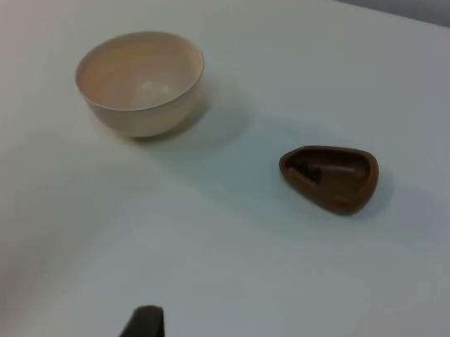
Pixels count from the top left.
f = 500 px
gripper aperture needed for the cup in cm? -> 9.0 centimetres
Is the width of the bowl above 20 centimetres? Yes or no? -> No
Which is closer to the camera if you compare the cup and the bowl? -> The cup
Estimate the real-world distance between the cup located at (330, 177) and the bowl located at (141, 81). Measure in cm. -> 26.7 centimetres
